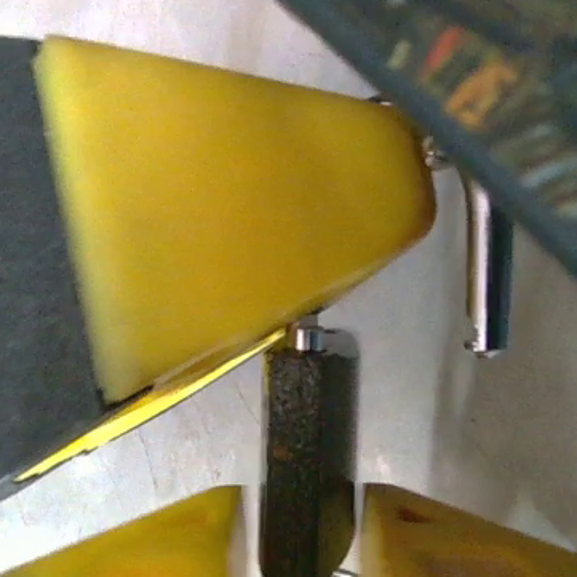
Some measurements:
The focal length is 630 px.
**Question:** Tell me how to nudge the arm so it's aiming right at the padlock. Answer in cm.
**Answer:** Roughly 0.1 cm to the right and 2.1 cm up.

